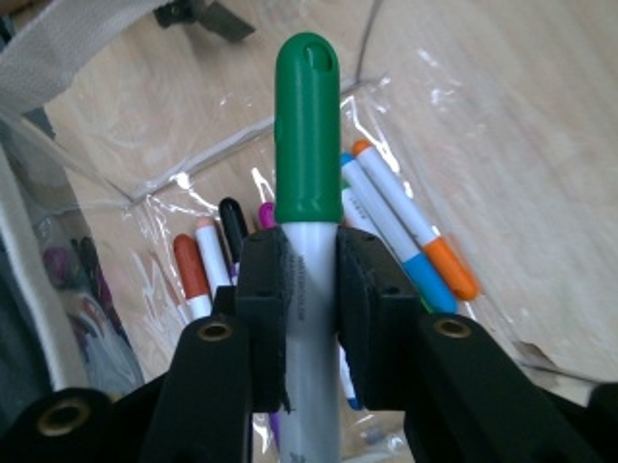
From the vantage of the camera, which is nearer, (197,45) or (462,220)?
(462,220)

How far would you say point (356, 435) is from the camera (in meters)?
0.28

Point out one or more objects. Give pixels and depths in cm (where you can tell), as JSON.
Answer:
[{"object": "orange-capped white marker", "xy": [416, 232], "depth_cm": 29.6}, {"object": "green-capped marker", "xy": [308, 145], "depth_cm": 10.7}, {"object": "blue-banded white marker", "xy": [391, 236]}]

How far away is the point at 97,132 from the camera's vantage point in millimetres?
318

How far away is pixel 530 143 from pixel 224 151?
22.6 centimetres

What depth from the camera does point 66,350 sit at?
0.09 metres

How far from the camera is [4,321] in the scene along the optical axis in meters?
0.29

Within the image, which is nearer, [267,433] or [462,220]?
[267,433]

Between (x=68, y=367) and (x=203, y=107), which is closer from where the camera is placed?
(x=68, y=367)

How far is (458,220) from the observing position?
1.023 ft

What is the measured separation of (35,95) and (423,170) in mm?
251

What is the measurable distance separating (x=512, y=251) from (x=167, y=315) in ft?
0.82

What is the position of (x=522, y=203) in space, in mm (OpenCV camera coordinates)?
(153, -20, 315)

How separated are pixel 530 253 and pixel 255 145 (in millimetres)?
212

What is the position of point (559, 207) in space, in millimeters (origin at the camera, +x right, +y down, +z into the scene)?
(178, -17, 315)

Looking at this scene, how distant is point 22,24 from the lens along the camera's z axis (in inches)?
13.16

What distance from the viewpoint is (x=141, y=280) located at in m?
0.30

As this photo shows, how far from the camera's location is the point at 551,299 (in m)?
0.30
